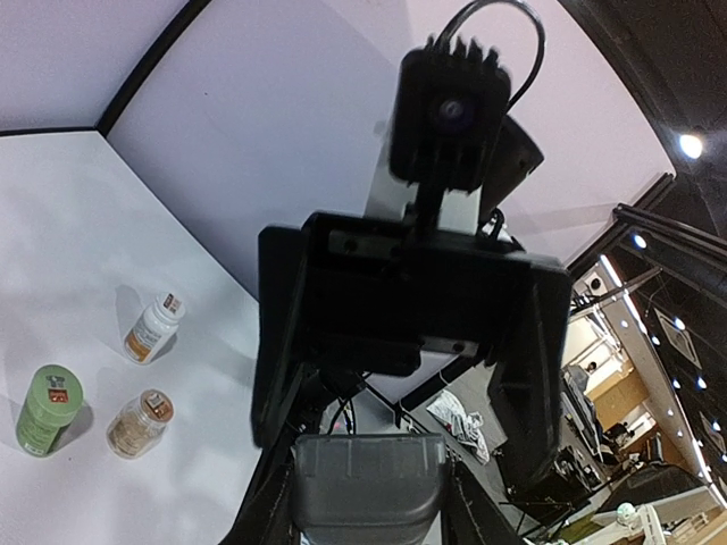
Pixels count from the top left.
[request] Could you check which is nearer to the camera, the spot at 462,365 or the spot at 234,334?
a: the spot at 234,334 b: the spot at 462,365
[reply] a: the spot at 234,334
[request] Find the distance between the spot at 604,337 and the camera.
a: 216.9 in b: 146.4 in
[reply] b: 146.4 in
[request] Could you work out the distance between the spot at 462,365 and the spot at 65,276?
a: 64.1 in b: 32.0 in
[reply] b: 32.0 in
